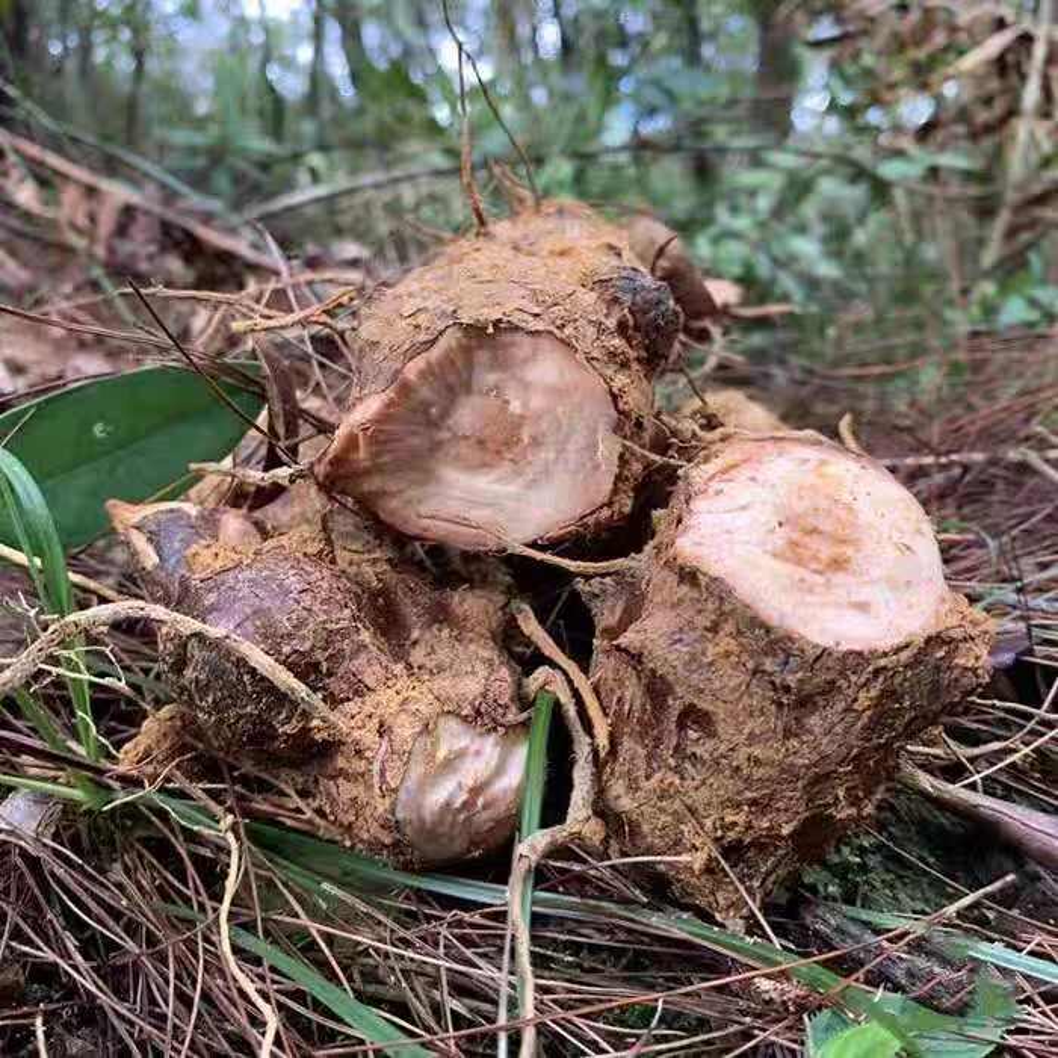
**I'm wondering how far the green grass blade near (371, 874) is from the tuber cluster near (570, 457). Report lengths in centimetres.**
10 cm

**The dried twig near (569, 670) is how far from the camera, in centimetres?**
33 cm

**Let me know the depth of the green grass blade near (371, 874). Report lengths in centimetres.**
33 cm

**How far does the tuber cluster near (570, 457) lie from the point of view of this shot, in centimetres?**
33 cm

**I'd like the distance from the camera to the soil-covered root near (773, 661). Report lengths in centimetres.**
29 cm

**Depth to pixel (1014, 711), please. Report lengths in centimetres.**
37 cm

**Taking 60 cm as the threshold, is pixel (499, 792) beyond it from the camera?**
no

